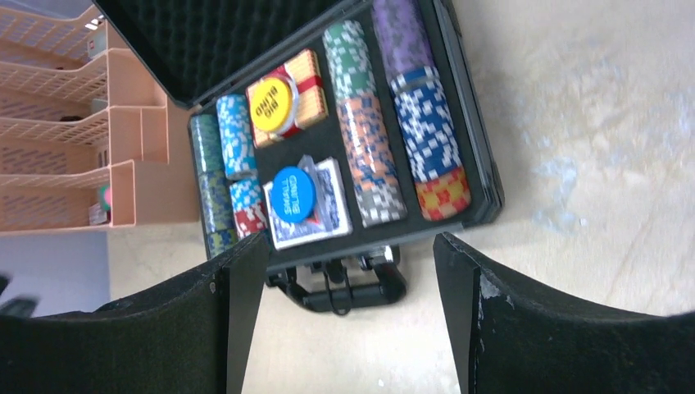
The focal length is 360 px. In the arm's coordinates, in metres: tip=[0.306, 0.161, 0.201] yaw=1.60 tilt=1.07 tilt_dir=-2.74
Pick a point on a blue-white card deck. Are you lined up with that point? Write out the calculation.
Blue-white card deck: pixel (292, 234)
Going straight down, the gripper lands at: (473, 231)
Error right in the picture ≈ -0.152 m
Error up in the picture ≈ -0.004 m
Picture right, in the arm's axes = (cos(yaw), sin(yaw)) = (cos(1.60), sin(1.60)) = (-0.029, 1.000)
Picture up, in the arm's axes = (-sin(yaw), cos(yaw)) = (-1.000, -0.029)
Move = error right × picture right + error up × picture up = -0.152 × (-0.029, 1.000) + (-0.004) × (-1.000, -0.029) = (0.008, -0.152) m
New position = tip + move = (0.306, 0.161) + (0.008, -0.152) = (0.314, 0.009) m
Length of the move = √(0.008² + (-0.152)²) = 0.152 m
Lined up (within 0.02 m)? 0.152 ≥ 0.02, so no
